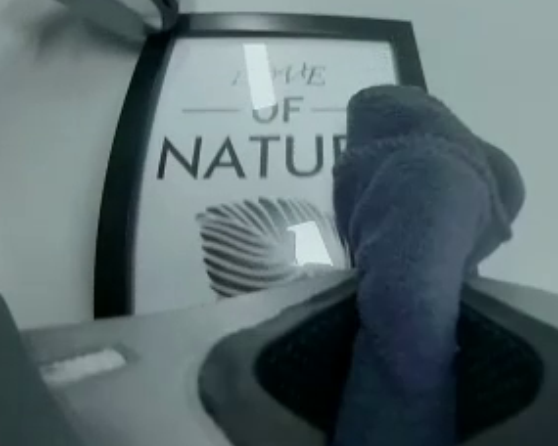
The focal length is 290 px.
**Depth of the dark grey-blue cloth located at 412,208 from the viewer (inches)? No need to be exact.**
3

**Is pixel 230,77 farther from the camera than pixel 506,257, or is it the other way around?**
pixel 230,77

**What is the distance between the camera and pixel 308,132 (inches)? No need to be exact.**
5

